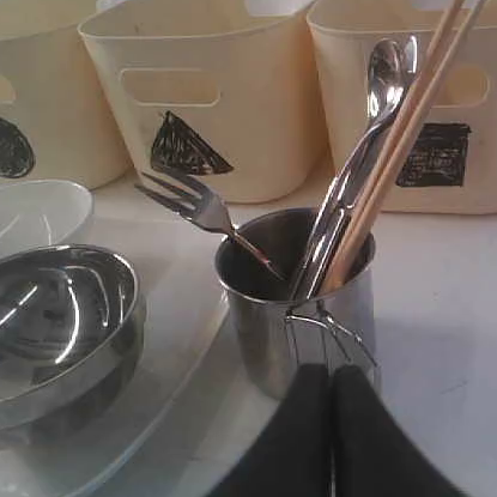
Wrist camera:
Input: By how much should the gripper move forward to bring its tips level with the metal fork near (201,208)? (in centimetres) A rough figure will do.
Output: 15 cm
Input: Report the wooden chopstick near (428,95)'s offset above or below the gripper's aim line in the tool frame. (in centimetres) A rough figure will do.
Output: up 4 cm
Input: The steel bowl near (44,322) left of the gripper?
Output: yes
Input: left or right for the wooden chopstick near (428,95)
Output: right
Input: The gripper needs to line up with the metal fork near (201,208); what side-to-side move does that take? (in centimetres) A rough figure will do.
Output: left 5 cm
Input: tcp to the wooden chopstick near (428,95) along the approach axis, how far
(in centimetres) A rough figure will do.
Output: 19 cm
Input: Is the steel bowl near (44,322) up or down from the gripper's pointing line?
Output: down
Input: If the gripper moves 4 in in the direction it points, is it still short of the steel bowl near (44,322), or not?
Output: yes
